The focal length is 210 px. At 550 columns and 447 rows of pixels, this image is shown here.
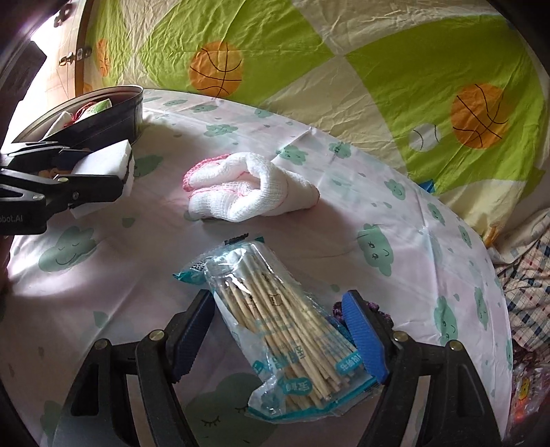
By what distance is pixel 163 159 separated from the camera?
0.690ft

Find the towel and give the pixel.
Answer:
(251,189)

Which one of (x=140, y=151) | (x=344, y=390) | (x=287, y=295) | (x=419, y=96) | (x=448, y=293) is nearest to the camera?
(x=344, y=390)

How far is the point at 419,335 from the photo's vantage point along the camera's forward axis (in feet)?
0.45

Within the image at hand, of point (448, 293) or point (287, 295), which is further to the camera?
point (448, 293)

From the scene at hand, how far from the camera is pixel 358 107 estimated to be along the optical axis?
32.6 centimetres

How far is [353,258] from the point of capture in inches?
6.98

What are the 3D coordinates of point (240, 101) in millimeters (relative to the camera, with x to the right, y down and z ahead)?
(-83, -303, 397)

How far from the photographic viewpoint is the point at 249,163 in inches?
4.87

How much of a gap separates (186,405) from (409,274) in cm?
21.6

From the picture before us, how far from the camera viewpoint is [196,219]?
0.16 m

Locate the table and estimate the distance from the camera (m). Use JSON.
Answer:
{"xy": [395, 220], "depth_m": 0.240}

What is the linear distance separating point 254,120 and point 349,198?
242 millimetres

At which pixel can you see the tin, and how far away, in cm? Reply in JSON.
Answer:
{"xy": [113, 117], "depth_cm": 15.8}

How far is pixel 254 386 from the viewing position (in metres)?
0.10

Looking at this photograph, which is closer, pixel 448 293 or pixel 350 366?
pixel 350 366

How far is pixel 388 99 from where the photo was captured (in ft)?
0.94

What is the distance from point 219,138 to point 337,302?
259 mm

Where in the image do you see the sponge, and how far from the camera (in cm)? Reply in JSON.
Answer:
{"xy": [103, 162], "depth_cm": 11.0}

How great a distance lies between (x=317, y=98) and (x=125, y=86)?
0.37 m

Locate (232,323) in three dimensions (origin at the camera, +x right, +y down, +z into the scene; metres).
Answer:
(-0.021, 0.041, 0.093)
